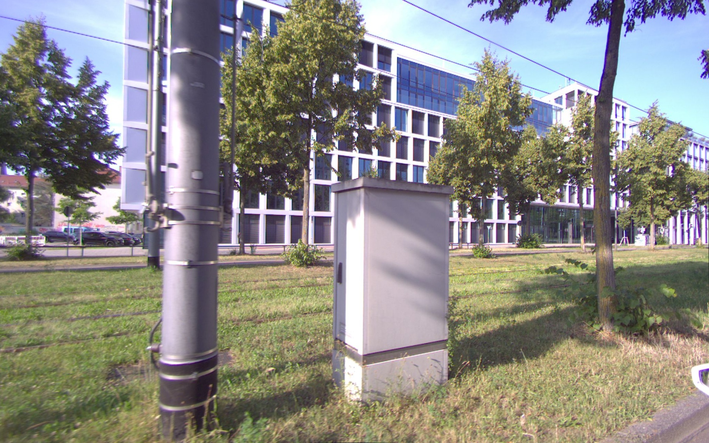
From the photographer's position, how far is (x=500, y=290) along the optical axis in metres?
8.27

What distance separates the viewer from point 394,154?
4591 centimetres

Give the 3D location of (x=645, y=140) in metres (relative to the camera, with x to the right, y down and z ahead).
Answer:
(24.44, -6.79, 30.84)

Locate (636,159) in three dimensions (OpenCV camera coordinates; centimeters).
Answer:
(2213, -492, 2887)

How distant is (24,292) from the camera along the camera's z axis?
774cm

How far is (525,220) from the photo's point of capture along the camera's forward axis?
38.9 metres

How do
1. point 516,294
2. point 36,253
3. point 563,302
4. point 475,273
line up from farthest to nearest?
1. point 36,253
2. point 475,273
3. point 516,294
4. point 563,302

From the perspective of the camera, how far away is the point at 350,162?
4260 cm

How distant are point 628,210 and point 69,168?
69504mm

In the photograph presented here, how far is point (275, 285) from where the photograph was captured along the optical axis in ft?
28.3

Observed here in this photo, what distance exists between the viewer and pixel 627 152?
29515 mm

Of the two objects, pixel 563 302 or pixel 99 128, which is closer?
pixel 563 302

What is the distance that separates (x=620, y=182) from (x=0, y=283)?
37.1 metres

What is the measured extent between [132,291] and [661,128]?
36.0m

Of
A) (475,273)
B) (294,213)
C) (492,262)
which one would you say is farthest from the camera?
(294,213)

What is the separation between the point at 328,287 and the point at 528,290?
468 centimetres

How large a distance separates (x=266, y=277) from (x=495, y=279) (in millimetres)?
6483

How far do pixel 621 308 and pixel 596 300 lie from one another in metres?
0.29

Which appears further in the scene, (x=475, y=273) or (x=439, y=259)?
(x=475, y=273)

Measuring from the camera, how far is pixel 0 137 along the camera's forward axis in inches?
391

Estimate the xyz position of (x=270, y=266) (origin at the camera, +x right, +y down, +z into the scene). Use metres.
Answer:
(-3.12, 1.47, 13.07)

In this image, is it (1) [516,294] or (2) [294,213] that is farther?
(2) [294,213]

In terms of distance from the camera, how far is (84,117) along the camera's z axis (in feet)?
63.2
